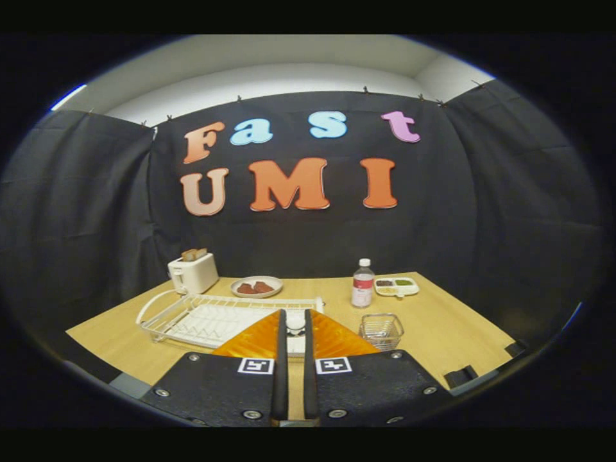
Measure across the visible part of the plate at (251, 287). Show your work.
Physical span ≈ 17.6 cm
Edges: (230, 287), (282, 287)
Span in the image = 282 - 230 = 52 px
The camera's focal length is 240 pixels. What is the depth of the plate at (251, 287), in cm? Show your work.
Depth = focal length · physical span / span in the image = 240 · 17.6 / 52 = 81.2 cm
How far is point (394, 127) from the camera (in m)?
0.62
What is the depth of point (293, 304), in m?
0.60
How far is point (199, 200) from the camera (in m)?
0.85
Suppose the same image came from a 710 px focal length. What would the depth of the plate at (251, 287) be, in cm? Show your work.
Depth = focal length · physical span / span in the image = 710 · 17.6 / 52 = 240.3 cm
